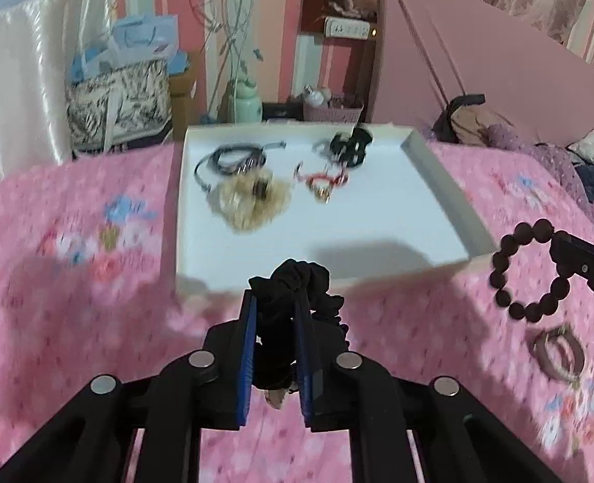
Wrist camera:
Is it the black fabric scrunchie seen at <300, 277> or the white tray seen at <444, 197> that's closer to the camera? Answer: The black fabric scrunchie.
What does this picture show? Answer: It shows robotic grippers handling small accessories around a white tray on a pink flowered cloth.
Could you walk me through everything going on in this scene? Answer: A gripper reaches over a pink floral cloth, holding a bunched black fabric item in front of a shallow white tray containing a fluffy cream hair tie, a dark cord and a red stringed trinket. At the right edge, another dark gripper tip is by a loop of dark brown beads, with a paler ring lying on the cloth below. Bags, a green bottle, a power strip and a striped wall are visible in the background.
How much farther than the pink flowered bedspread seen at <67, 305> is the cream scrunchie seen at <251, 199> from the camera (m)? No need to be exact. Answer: 0.10 meters.
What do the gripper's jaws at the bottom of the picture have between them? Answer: A bunched black fabric scrunchie
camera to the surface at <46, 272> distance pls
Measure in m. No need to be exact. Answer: 0.24 meters.
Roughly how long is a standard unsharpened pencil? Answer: About 19 centimetres
